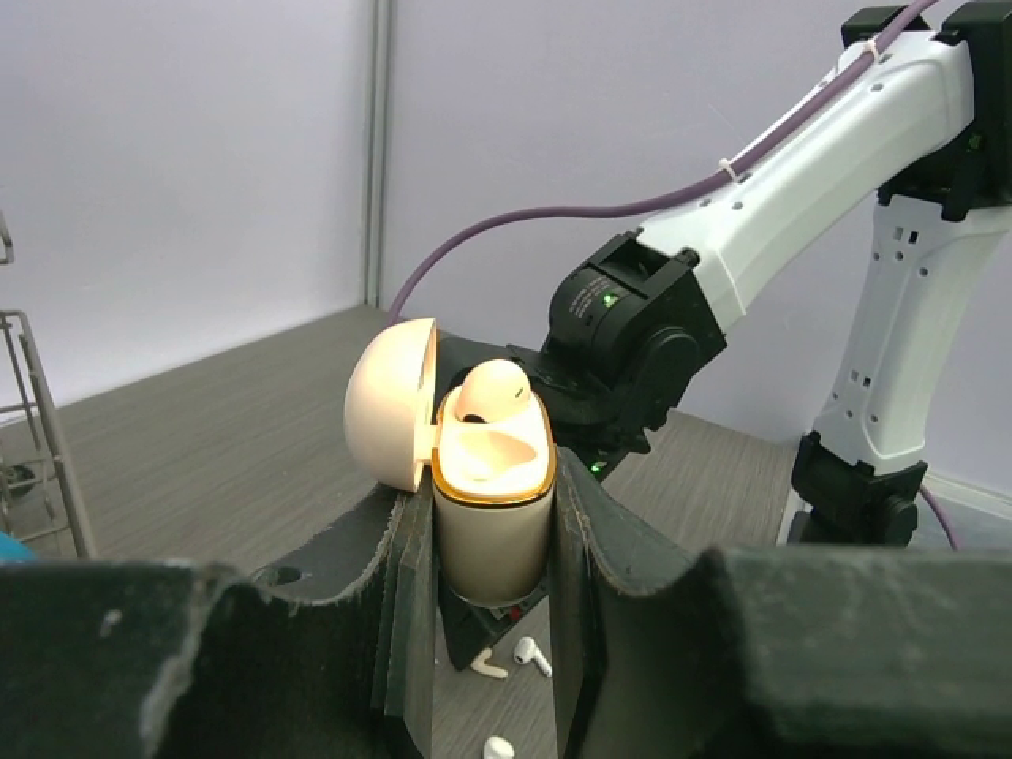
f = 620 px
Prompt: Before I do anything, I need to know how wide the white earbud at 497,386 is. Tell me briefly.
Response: It's about 14 mm across.

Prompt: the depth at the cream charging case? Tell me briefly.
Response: 108 mm, roughly.

